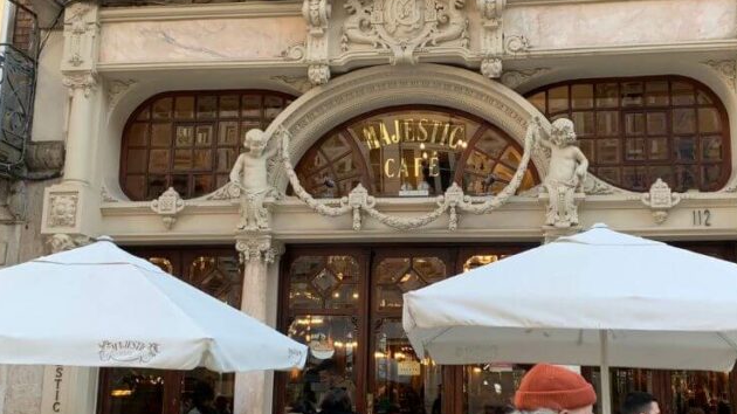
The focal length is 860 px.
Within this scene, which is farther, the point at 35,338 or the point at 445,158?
the point at 445,158

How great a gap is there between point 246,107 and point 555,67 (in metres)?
3.45

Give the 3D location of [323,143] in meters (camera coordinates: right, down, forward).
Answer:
(-0.49, -0.70, 9.57)

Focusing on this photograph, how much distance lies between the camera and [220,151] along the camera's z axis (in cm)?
968

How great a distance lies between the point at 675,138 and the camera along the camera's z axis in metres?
8.89

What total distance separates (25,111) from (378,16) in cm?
398

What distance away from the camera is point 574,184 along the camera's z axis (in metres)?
8.34

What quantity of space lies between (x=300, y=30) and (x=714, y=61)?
4.24m

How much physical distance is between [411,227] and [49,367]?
388 centimetres

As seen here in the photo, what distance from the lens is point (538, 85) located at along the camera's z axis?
917cm

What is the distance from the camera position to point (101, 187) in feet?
30.7

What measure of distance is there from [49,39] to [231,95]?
2.07 m

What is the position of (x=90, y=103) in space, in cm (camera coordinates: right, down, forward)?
(-295, -110, 933)

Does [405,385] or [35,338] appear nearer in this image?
[35,338]

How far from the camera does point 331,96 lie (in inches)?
360

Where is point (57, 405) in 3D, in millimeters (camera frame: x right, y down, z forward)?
(-3071, 1966, 8630)

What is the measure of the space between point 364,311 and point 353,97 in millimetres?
2281

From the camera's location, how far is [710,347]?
18.8 feet

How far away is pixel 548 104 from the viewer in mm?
9218

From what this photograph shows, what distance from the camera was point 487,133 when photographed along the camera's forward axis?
30.3 feet

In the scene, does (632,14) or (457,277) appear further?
(632,14)
